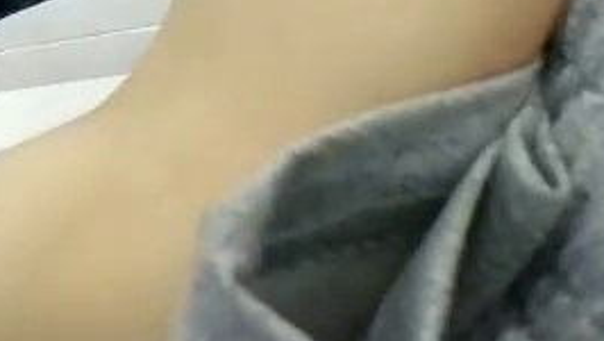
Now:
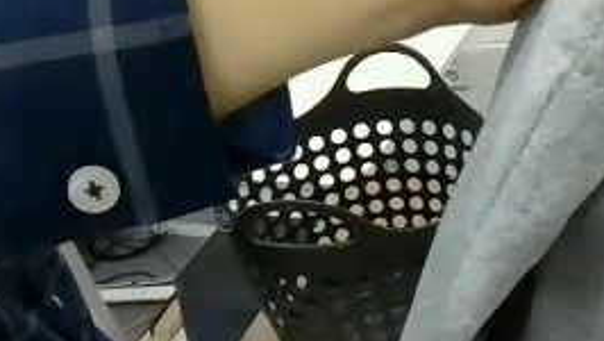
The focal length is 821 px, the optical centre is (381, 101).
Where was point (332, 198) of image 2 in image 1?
hidden
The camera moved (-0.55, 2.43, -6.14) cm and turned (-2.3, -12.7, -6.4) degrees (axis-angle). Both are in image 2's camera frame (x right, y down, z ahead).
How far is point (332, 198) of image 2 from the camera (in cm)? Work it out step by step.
In image 1: hidden, so can't triangulate
Depth ≈ 77.6 cm
